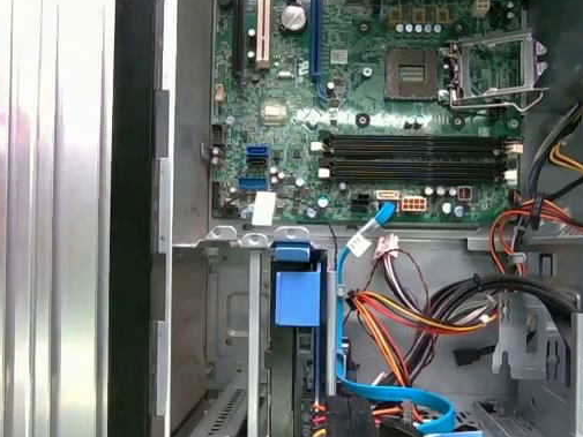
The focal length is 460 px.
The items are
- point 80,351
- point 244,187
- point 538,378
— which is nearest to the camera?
point 538,378

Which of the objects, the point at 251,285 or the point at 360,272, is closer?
the point at 251,285

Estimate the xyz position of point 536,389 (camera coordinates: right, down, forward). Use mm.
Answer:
(176, 123, 311)

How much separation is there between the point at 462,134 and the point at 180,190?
218 millimetres

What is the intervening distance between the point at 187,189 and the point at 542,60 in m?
0.27

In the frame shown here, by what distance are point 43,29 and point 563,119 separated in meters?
0.43

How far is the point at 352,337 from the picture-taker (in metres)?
0.36

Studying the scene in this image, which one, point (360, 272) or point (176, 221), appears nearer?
point (176, 221)

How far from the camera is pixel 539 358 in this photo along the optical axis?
29.9 cm

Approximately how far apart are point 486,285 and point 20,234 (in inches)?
14.89

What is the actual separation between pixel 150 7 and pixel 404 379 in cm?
25.5

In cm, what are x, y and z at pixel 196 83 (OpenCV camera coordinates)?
(-6.9, -9.8, 34.2)

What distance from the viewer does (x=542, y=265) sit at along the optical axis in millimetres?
346

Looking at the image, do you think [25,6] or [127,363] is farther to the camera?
[25,6]

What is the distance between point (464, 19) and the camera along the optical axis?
35.9cm

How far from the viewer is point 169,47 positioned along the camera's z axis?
8.69 inches

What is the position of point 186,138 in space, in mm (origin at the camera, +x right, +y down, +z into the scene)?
(-71, -53, 316)

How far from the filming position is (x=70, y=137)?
1.314 ft

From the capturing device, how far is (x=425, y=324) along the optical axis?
0.29 meters

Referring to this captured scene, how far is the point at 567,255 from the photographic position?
27.4cm

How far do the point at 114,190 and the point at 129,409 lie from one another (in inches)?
3.92

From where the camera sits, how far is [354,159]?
35.7 cm

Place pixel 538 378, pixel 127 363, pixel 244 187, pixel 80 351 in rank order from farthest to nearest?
pixel 80 351, pixel 244 187, pixel 538 378, pixel 127 363
